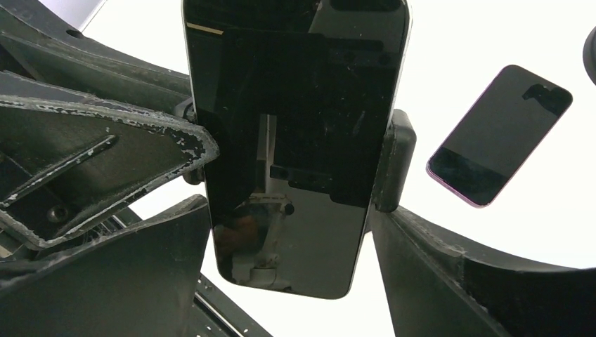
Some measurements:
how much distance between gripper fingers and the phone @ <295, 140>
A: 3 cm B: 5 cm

B

